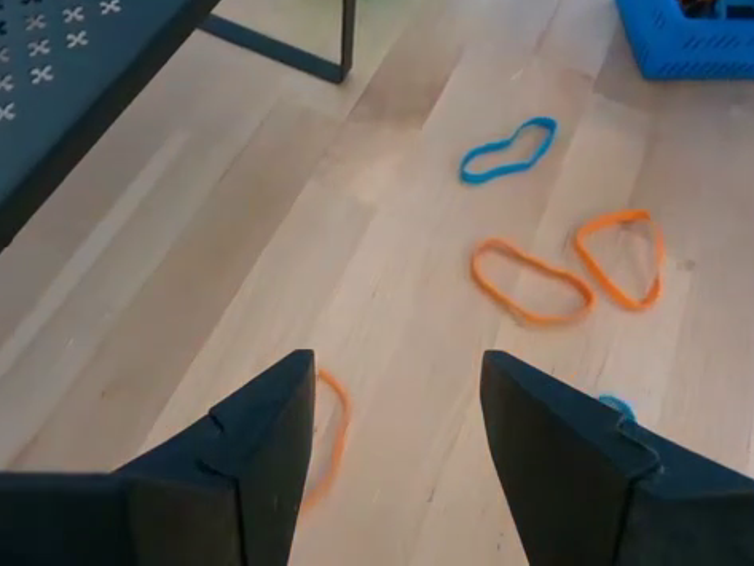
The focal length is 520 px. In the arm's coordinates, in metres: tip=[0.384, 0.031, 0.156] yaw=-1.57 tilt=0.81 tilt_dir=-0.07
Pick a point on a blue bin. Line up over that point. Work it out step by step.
Blue bin: pixel (689, 48)
Spot straight below the gripper: (348, 469)
Error right in the picture ≈ 0.224 m
Error up in the picture ≈ 0.258 m
Picture right, in the arm's axes = (cos(yaw), sin(yaw)) = (cos(-1.57), sin(-1.57)) = (0.001, -1.000)
Picture up, in the arm's axes = (-sin(yaw), cos(yaw)) = (1.000, 0.001)
Move = error right × picture right + error up × picture up = 0.224 × (0.001, -1.000) + 0.258 × (1.000, 0.001) = (0.258, -0.224) m
Target = tip + move = (0.384, 0.031) + (0.258, -0.224) = (0.642, -0.193) m
Distance to move = √(0.258² + (-0.224)²) = 0.342 m
Lined up to begin with (within 0.02 m)? 0.342 ≥ 0.02, so no
